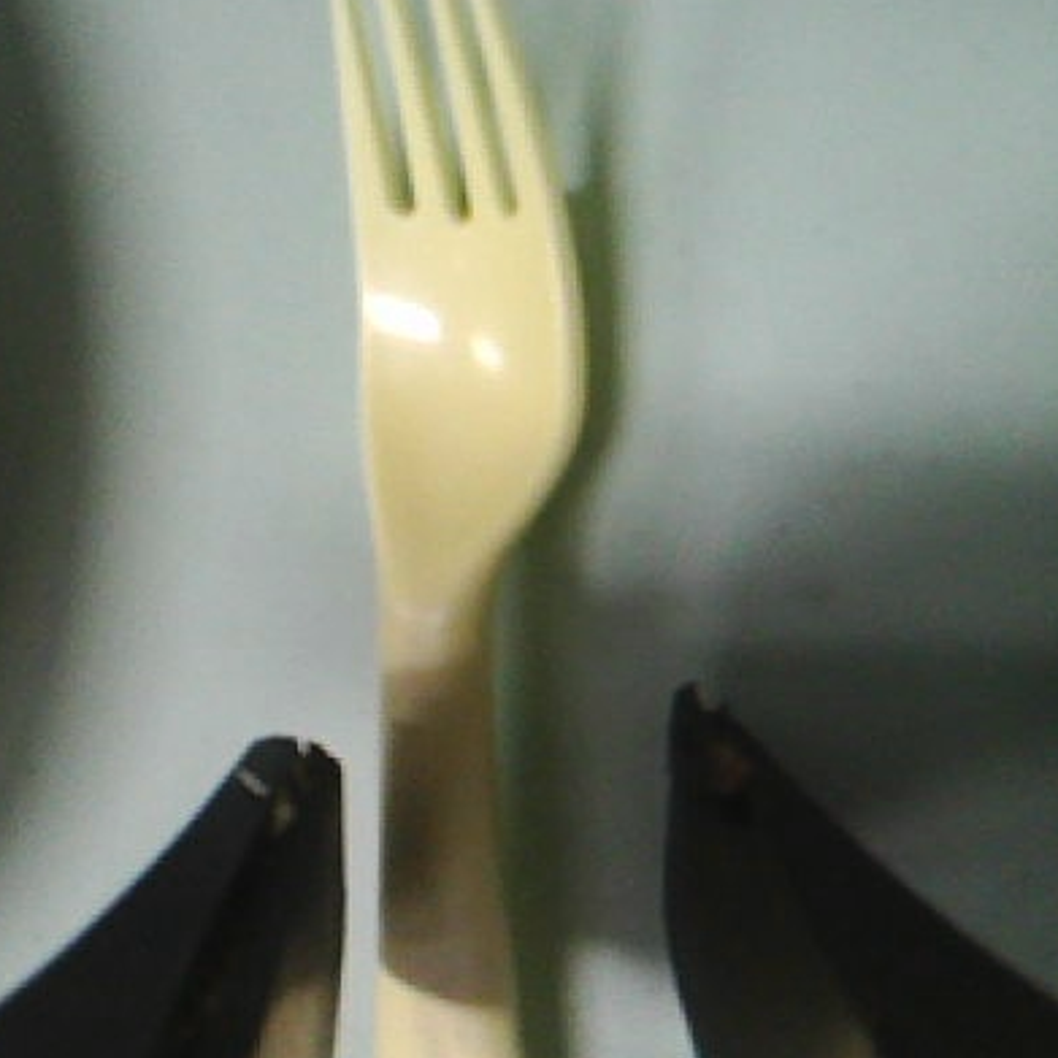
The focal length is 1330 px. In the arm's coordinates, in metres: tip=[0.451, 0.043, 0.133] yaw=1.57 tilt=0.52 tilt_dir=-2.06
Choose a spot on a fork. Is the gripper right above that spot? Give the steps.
Fork: pixel (466, 266)
Going straight down, the gripper lands at: (588, 765)
Error right in the picture ≈ -0.009 m
Error up in the picture ≈ 0.050 m
Picture right, in the arm's axes = (cos(yaw), sin(yaw)) = (cos(1.57), sin(1.57)) = (0.001, 1.000)
Picture up, in the arm's axes = (-sin(yaw), cos(yaw)) = (-1.000, 0.001)
Move = error right × picture right + error up × picture up = -0.009 × (0.001, 1.000) + 0.050 × (-1.000, 0.001) = (-0.050, -0.009) m
Target = tip + move = (0.451, 0.043) + (-0.050, -0.009) = (0.401, 0.034) m
Length of the move = √((-0.050)² + (-0.009)²) = 0.051 m
Lined up (within 0.02 m)? 0.051 ≥ 0.02, so no
